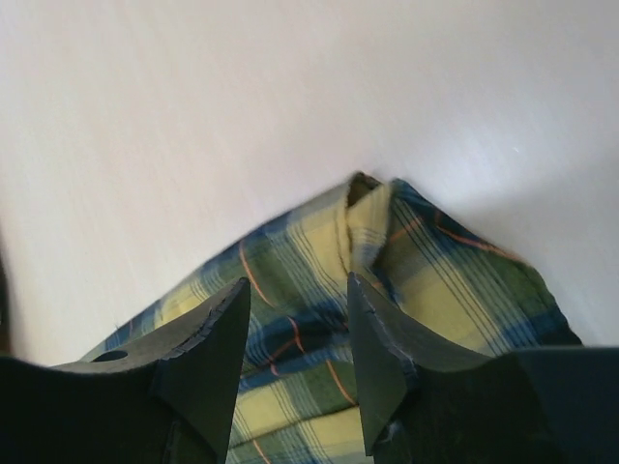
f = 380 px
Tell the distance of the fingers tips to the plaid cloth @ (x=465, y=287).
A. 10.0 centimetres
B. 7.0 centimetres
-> A. 10.0 centimetres
